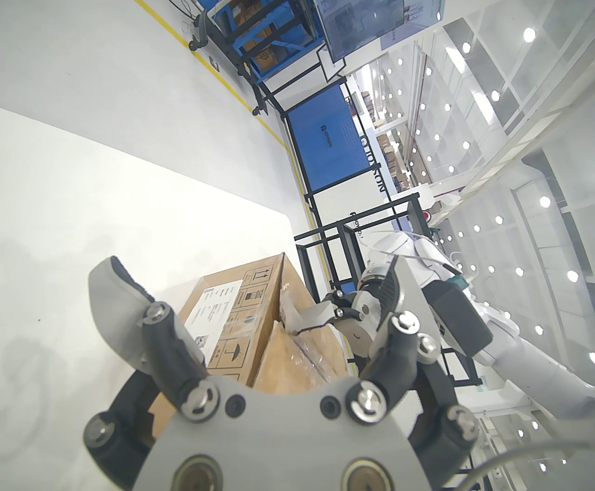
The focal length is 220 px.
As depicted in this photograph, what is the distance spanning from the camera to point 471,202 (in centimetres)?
437.0

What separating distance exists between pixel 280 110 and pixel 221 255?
144.84 inches

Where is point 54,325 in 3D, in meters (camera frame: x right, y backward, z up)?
(-0.217, -0.195, -0.072)

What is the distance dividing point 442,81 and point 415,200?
14.533ft

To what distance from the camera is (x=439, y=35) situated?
3.226 metres

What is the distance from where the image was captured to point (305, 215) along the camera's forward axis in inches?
119.92

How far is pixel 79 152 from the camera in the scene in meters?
0.258

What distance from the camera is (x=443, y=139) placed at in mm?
4182

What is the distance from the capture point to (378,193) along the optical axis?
292.2 centimetres

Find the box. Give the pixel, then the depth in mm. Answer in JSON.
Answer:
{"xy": [241, 296], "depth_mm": 289}

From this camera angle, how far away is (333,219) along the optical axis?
124.84 inches

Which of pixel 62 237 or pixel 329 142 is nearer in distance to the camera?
pixel 62 237

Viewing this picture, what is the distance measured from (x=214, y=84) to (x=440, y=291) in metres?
2.407

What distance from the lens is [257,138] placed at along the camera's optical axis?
2.423 m

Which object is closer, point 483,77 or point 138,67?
point 138,67

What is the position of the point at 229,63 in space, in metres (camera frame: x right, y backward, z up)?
(-0.601, -2.363, 2.052)

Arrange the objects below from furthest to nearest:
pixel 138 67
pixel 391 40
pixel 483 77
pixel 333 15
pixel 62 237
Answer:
pixel 483 77 > pixel 391 40 > pixel 333 15 > pixel 138 67 > pixel 62 237

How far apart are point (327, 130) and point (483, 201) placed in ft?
11.395
